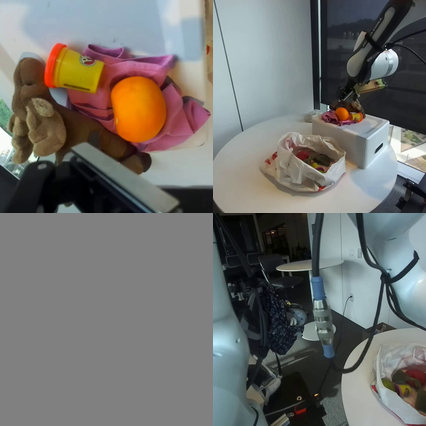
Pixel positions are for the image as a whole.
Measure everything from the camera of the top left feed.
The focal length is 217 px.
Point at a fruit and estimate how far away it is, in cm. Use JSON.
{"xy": [138, 109], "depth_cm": 22.3}
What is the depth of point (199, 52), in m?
0.243
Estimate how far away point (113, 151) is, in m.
0.295
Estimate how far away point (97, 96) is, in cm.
26.4
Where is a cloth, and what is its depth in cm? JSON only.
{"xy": [134, 67], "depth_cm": 24.6}
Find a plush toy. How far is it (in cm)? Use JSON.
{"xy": [83, 127], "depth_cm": 26.3}
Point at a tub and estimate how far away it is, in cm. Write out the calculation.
Pixel: (77, 70)
Opposite edges: (46, 62), (99, 79)
Size in the image = √((99 − 46)² + (79 − 62)²) = 56 px
Physical size ≈ 5.8 cm
Distance = focal length × physical size ÷ size in the image = 217 × 5.8 ÷ 56 = 22.5 cm
